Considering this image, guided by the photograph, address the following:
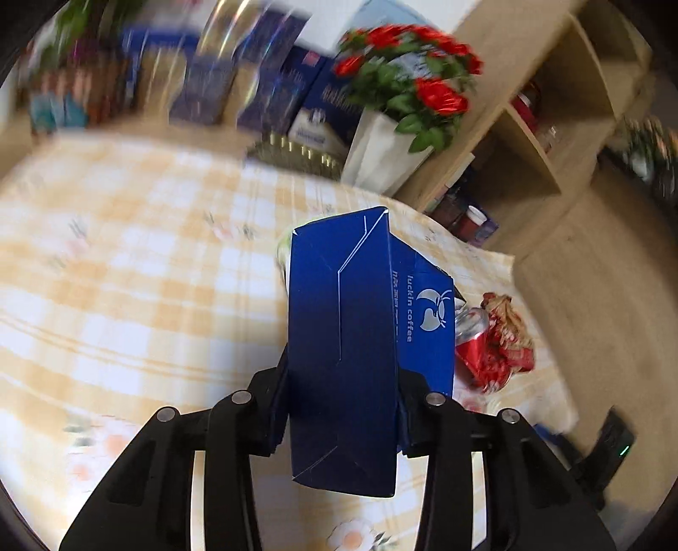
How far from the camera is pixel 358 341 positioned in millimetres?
89

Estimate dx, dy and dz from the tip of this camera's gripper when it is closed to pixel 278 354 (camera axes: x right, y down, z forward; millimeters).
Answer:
(-47, 24, 73)

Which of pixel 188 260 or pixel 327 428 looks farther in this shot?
pixel 188 260

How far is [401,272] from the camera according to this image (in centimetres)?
16.0

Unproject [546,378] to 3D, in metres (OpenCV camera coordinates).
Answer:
(0.502, 0.232, 0.442)

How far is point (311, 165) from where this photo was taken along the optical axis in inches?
21.82

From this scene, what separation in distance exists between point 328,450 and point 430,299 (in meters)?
0.124

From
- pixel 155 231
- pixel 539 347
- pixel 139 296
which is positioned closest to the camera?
pixel 139 296

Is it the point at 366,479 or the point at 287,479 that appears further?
the point at 287,479

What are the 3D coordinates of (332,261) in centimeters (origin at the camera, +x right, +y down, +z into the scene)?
(-0.2, -0.8, 9.9)

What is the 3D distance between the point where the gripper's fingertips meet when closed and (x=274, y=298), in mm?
123

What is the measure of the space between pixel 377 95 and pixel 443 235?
0.353m

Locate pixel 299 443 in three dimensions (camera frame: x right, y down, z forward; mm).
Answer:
(-15, 64, 89)

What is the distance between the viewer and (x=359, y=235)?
0.318 ft

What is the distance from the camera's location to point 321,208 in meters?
0.389

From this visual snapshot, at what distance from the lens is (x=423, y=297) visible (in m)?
0.169

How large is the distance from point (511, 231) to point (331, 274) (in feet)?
2.850

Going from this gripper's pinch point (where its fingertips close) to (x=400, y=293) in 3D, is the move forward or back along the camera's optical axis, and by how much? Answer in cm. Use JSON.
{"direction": "forward", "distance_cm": 2.9}

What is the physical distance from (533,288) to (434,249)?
525mm

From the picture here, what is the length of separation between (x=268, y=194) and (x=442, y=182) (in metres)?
0.369

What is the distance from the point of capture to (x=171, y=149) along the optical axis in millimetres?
305

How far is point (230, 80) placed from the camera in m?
0.411

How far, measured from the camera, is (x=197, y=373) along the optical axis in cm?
15.8

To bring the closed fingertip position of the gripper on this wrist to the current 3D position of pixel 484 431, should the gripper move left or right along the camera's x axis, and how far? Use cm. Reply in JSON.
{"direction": "right", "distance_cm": 4.7}

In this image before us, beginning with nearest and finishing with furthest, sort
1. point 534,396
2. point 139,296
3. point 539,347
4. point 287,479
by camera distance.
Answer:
point 287,479 < point 139,296 < point 534,396 < point 539,347

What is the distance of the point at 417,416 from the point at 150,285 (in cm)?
21.4

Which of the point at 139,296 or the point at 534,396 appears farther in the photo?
the point at 534,396
